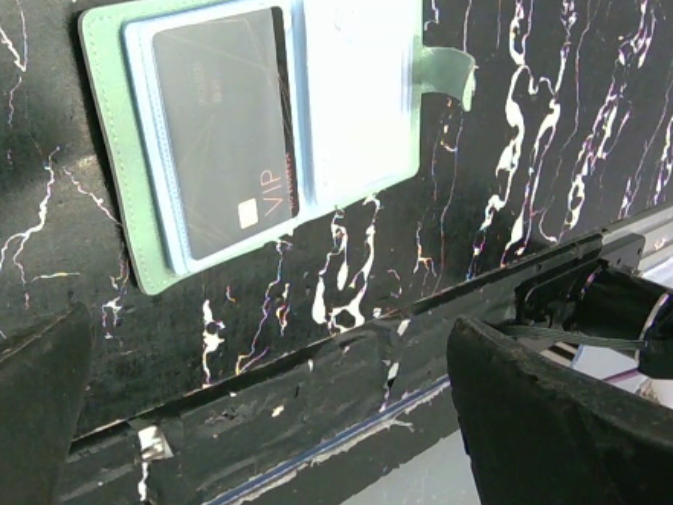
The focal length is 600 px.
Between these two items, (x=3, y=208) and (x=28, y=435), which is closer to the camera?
(x=28, y=435)

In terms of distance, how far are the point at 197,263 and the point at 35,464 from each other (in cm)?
12.5

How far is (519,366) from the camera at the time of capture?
0.361 ft

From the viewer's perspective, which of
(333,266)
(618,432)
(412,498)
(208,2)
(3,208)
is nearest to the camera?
(618,432)

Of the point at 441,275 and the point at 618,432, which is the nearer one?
the point at 618,432

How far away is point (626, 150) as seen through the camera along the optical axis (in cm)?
49.3

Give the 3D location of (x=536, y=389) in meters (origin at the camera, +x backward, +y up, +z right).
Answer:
(-0.102, -0.023, 0.033)

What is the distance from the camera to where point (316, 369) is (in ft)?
1.05

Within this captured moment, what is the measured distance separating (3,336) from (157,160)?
0.08m

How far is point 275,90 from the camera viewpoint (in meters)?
0.23

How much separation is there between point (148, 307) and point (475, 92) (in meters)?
0.21

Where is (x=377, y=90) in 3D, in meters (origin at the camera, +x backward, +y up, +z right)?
(-0.267, 0.071, 0.018)

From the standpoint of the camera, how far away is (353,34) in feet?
0.80

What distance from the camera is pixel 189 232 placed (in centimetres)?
22.2

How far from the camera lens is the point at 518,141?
1.239 feet

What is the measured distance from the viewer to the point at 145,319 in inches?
9.13

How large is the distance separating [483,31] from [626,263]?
32.8 cm
